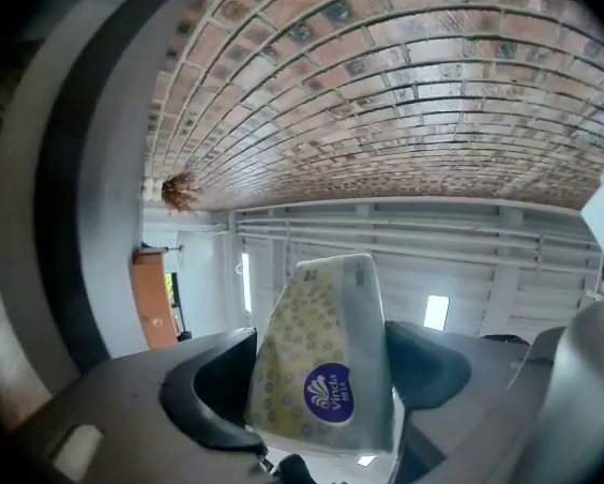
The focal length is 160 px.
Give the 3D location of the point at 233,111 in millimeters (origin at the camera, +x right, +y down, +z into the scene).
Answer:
(-206, -383, 384)

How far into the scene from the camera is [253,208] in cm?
299.2

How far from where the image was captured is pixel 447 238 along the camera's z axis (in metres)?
1.168

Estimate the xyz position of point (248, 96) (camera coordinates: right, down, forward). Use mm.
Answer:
(-143, -375, 326)

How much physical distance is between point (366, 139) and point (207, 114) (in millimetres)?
540

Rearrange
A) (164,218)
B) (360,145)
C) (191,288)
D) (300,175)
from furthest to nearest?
(191,288), (164,218), (300,175), (360,145)

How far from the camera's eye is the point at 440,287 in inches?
60.52

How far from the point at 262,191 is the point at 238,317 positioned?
11.123ft

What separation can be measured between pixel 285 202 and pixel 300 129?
5.894ft

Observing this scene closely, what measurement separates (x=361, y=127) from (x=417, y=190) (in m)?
0.913

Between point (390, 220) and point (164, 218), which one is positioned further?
point (164, 218)

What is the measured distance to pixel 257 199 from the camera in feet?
6.812

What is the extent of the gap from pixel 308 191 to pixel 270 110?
1.076 meters

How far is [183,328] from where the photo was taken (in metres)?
3.213

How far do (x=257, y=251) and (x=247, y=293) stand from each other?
984 mm

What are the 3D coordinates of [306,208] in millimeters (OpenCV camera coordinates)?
(82, -593, 2787)

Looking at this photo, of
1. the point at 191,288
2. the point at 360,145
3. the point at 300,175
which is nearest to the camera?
the point at 360,145

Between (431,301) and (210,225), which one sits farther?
(210,225)

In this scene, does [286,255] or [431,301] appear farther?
[286,255]

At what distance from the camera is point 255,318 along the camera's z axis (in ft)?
12.190

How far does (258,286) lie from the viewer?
3631mm

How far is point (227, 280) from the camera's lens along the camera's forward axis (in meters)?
3.579

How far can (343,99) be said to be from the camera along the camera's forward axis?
0.322 metres
